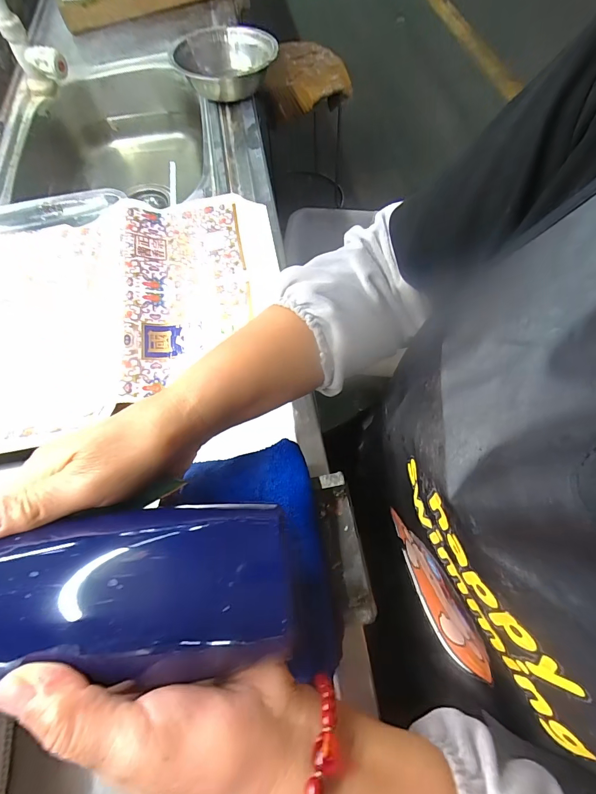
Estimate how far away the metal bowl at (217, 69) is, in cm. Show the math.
Edges: (170, 57), (277, 57)
Actual span ~ 17.3 cm
Span in pixels = 277 - 170 = 107 px
Focal length ~ 370 px
Depth = focal length * actual span / span in pixels = 370 * 17.3 / 107 = 59.8 cm
